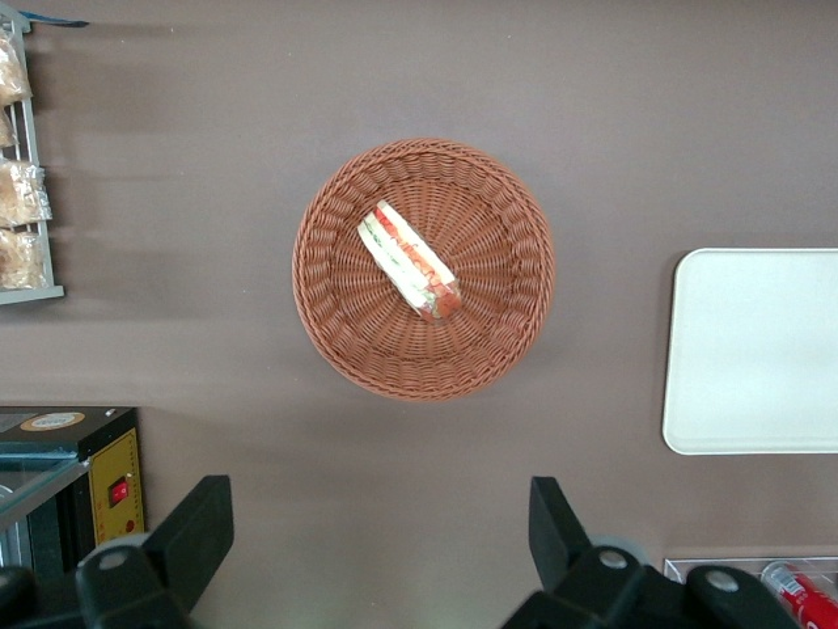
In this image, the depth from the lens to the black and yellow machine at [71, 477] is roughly 51 cm.
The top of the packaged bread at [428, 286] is 13 cm above the tabletop.
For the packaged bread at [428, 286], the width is 5 cm.
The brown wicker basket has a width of 29 cm.
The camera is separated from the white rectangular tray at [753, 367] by 64 cm.
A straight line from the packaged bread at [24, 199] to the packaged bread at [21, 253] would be 6 cm long.
